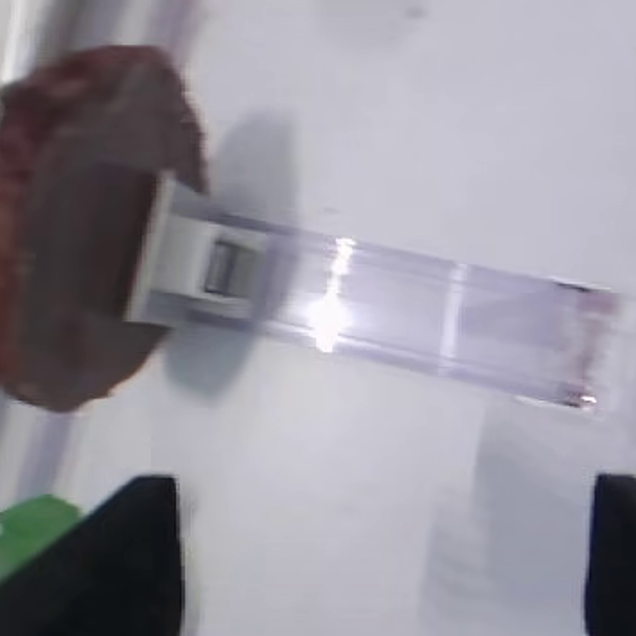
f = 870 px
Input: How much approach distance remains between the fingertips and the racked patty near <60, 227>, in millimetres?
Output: 83
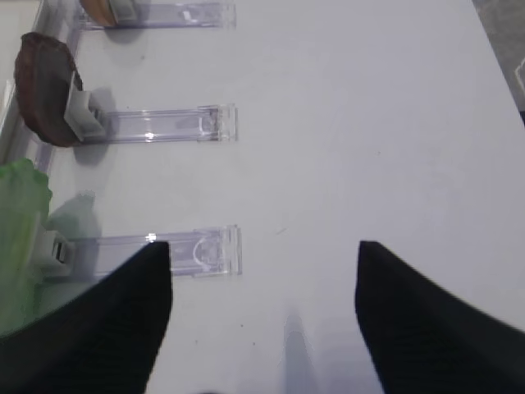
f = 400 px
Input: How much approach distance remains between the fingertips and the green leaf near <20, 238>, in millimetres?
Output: 126
